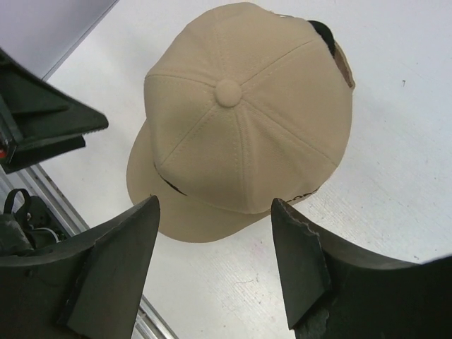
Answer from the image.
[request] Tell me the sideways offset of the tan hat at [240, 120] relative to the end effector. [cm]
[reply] right: 1.5
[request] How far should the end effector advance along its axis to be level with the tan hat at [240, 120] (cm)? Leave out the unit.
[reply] 5.7
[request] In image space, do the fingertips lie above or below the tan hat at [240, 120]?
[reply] below
